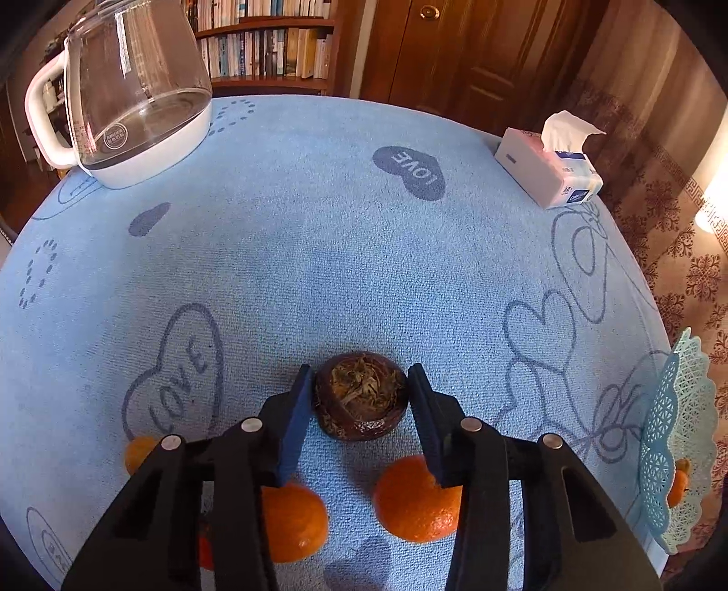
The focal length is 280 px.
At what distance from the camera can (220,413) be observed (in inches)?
4.31

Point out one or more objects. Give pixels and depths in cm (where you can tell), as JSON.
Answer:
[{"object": "glass kettle", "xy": [132, 91]}, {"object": "dark brown water chestnut", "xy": [361, 394]}, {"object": "tissue box", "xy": [548, 167], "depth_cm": 20.8}, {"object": "bookshelf", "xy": [269, 46]}]

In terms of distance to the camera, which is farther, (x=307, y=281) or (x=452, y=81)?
(x=452, y=81)

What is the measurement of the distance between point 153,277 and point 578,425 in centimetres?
28.1

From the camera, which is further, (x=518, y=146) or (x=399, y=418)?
(x=518, y=146)

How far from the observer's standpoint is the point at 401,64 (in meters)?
0.820

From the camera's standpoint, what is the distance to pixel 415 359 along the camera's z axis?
137 mm

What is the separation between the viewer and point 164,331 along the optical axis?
121 mm

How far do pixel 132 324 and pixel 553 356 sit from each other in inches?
10.06

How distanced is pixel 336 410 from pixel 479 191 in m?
0.215

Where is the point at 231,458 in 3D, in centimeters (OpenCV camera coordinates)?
(-3.5, 4.2, 6.0)

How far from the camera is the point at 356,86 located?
36.71 inches

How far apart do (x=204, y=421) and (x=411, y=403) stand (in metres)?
0.094

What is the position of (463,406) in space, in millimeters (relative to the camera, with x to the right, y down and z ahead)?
(52, 54, 128)

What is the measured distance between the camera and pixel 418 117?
11.12 inches

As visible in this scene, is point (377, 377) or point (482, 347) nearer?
point (377, 377)

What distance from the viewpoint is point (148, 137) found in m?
0.148

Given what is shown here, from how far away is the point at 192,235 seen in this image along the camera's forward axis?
0.151 m
